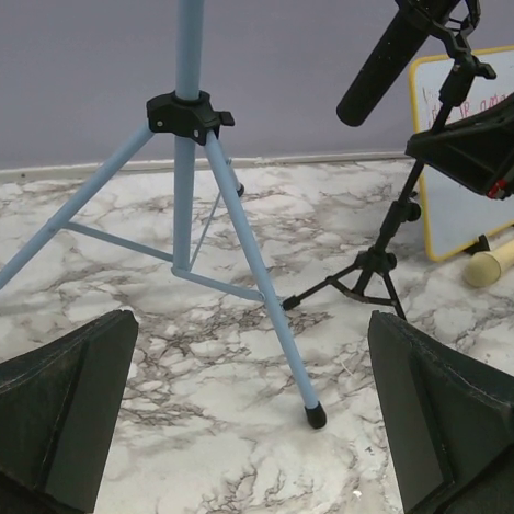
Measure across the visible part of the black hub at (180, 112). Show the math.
True size ≈ 6.8 cm
Edge pixels: (147, 103), (228, 125)
Size in the image = √((228 - 147)² + (125 - 103)²) = 84 px
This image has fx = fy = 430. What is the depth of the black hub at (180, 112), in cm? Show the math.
Distance = focal length · true size / size in the image = 430 · 6.8 / 84 = 34.8 cm
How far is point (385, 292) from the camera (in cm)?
59.6
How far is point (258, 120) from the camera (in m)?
0.727
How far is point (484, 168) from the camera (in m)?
0.387
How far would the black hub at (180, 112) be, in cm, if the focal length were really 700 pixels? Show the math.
Distance = focal length · true size / size in the image = 700 · 6.8 / 84 = 56.7 cm
